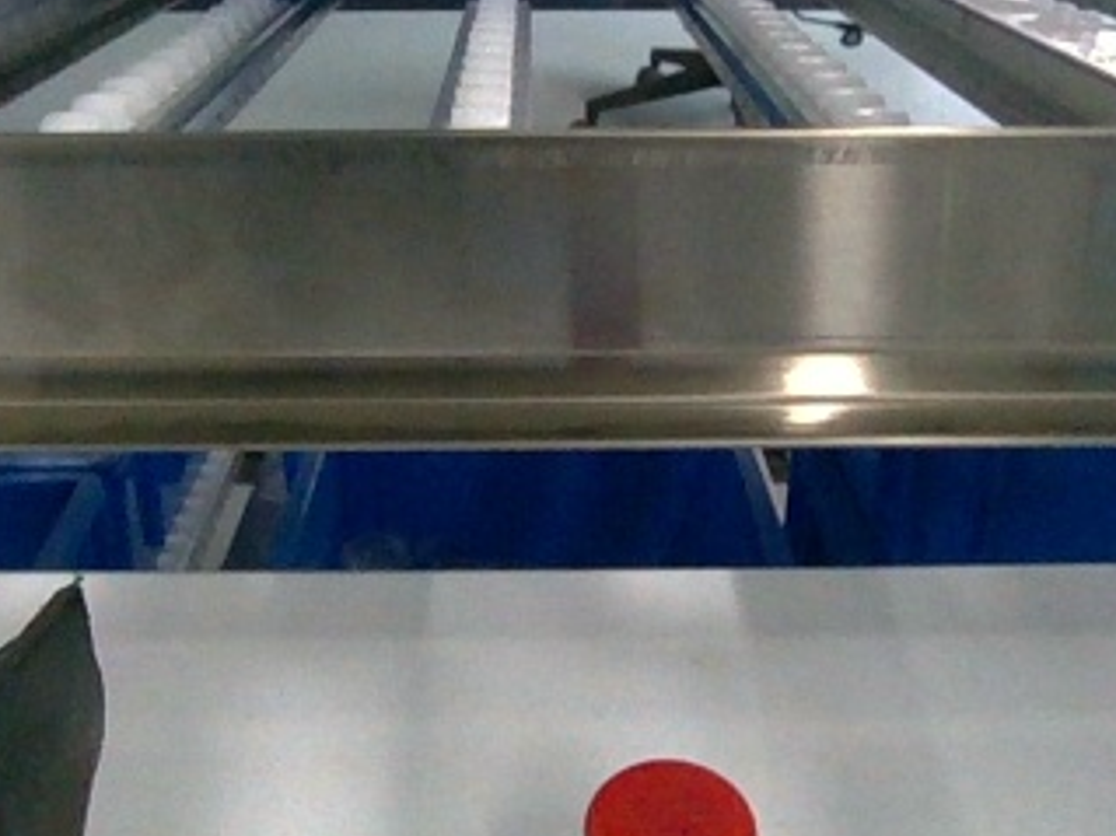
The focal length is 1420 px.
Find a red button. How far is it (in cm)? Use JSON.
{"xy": [669, 823], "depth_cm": 31.2}
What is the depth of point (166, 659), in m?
0.458
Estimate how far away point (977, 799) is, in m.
0.409
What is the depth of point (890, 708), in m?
0.438
